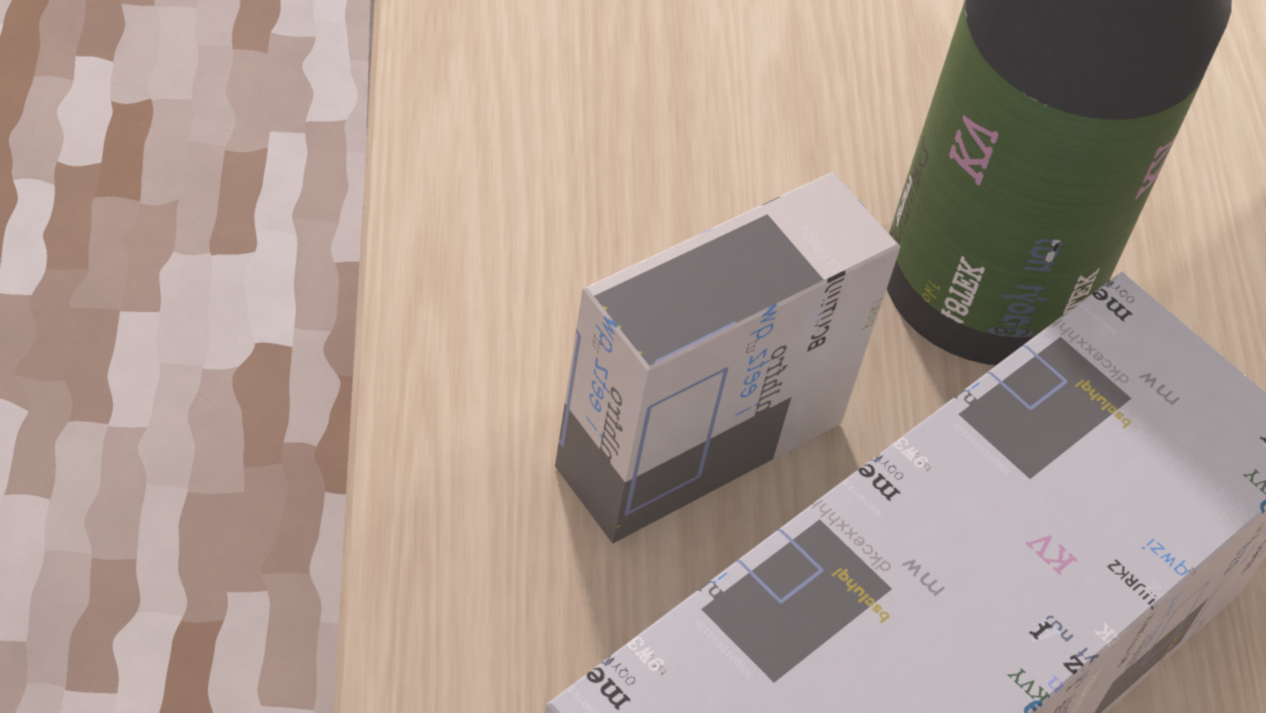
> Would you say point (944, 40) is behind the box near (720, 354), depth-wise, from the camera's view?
yes
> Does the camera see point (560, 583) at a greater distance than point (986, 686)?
yes
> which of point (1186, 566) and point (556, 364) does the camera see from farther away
point (556, 364)
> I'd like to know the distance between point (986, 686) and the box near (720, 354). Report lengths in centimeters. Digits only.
11.0
